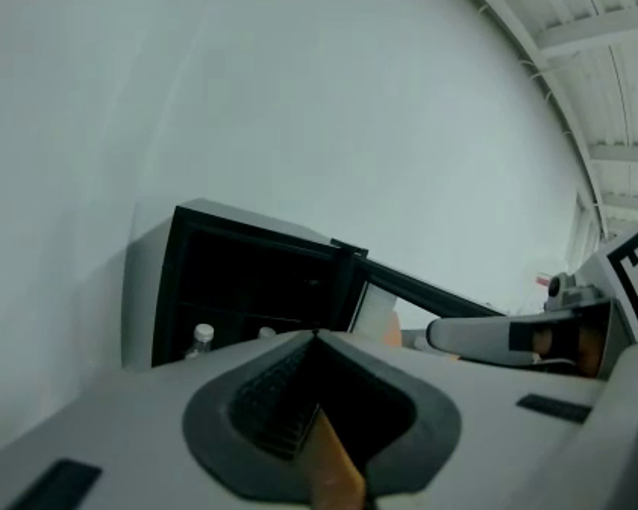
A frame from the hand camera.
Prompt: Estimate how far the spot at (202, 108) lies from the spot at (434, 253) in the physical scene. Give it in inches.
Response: Roughly 46.4 in.

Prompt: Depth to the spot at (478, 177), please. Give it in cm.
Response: It's roughly 110.4 cm from the lens.

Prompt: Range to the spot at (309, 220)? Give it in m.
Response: I'd say 0.815 m.

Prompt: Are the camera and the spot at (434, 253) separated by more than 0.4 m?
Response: Yes

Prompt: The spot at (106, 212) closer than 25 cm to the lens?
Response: No

